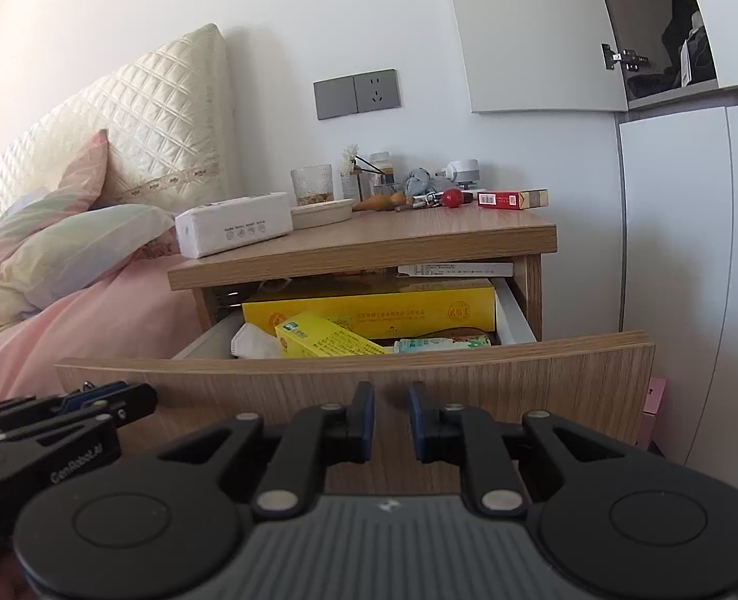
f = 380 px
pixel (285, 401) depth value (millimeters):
160
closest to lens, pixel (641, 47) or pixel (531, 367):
pixel (531, 367)
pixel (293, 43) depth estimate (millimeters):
686
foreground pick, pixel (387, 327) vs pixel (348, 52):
pixel (387, 327)
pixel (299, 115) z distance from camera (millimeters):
738
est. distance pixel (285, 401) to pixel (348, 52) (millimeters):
763
